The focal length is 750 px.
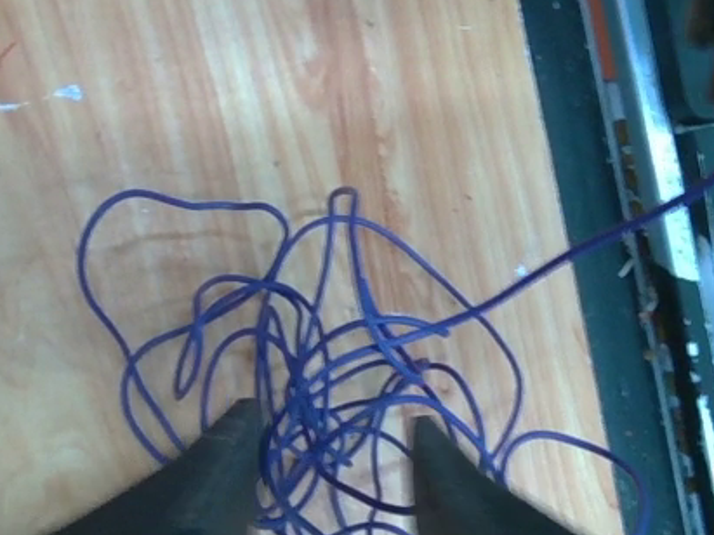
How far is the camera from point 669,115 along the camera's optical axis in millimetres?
270

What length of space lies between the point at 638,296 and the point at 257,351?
139 mm

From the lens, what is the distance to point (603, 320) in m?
0.263

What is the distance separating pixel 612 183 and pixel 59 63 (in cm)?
18.5

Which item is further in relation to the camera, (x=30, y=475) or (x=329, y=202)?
(x=329, y=202)

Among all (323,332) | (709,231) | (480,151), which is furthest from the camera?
(709,231)

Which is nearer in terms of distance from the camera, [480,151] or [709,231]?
[480,151]

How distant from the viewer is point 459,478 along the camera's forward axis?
0.104 m

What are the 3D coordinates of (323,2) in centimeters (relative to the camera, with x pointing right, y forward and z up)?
(-1.1, 24.0, 8.1)

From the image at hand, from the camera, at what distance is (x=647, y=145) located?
0.268 metres

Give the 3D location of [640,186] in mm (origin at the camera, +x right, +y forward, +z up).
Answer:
(99, 269, 28)

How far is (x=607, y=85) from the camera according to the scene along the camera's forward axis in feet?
0.897

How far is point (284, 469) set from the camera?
0.713ft

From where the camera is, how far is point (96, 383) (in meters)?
0.207

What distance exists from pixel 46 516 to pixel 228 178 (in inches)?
4.30

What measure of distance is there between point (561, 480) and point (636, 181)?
10.8 cm

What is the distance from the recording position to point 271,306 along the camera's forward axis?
22.2 cm

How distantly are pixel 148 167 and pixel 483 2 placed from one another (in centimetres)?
12.3

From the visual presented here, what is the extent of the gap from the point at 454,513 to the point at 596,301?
0.188 m

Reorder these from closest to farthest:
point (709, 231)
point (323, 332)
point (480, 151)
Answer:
1. point (323, 332)
2. point (480, 151)
3. point (709, 231)

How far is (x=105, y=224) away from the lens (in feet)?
0.699

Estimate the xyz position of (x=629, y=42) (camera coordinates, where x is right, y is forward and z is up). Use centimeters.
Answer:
(9.5, 27.1, 7.8)
